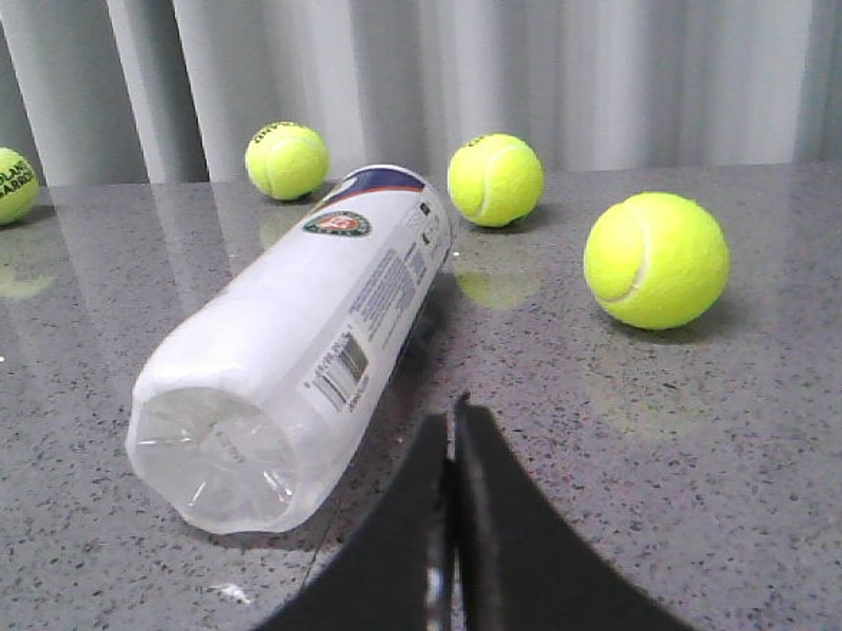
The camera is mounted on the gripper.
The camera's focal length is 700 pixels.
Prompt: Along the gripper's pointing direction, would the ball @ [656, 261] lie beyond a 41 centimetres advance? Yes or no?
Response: No.

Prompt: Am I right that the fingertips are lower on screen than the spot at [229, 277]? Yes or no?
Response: Yes.

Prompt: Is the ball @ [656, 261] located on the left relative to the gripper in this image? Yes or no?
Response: No.

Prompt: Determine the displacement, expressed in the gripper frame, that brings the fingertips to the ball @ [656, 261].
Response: 9.4 centimetres to the right / 3.6 centimetres down / 19.8 centimetres forward.

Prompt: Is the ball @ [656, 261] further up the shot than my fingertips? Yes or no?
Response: Yes.

